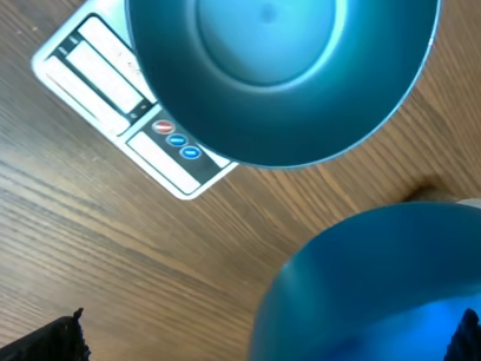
The three-part move needed to put the fingertips on the scale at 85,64 is 0.126m to the left, 0.045m up and 0.201m forward.
With respect to the fingers, the button at 190,156 is located on the left.
